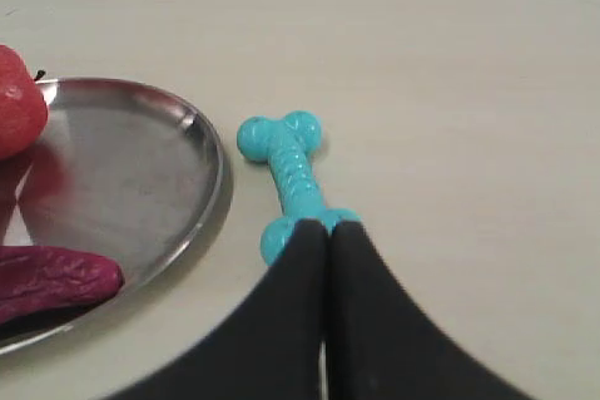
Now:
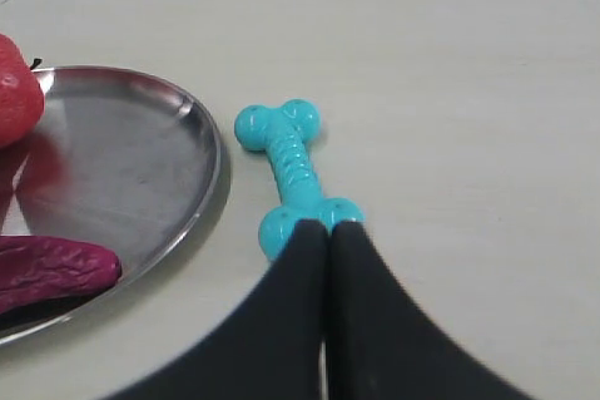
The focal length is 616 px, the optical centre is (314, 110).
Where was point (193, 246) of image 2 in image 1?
[195, 256]
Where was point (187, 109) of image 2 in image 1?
[189, 121]
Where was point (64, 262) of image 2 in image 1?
[66, 272]
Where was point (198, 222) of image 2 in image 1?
[200, 232]
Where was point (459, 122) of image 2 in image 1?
[460, 133]
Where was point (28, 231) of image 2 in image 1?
[30, 241]
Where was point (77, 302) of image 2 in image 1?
[78, 312]
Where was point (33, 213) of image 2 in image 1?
[35, 223]
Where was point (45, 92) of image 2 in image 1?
[49, 103]
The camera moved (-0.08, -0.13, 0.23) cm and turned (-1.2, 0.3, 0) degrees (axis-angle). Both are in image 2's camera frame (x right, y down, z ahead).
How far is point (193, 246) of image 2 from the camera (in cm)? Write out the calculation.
Same point in image 1: (195, 256)
Lens distortion: small
Without the rotation = (195, 256) rotated by (1.2, -0.3, 0) degrees = (192, 243)
Disparity in y = 243 - 246 = -3 px, too small to triangulate
Estimated depth ≈ 35.7 cm
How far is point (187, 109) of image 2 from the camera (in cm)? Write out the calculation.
Same point in image 1: (189, 121)
Lens distortion: small
Without the rotation = (189, 121) rotated by (1.2, -0.3, 0) degrees = (186, 108)
Disparity in x = 186 - 187 = -1 px, too small to triangulate
Estimated depth ≈ 44.7 cm
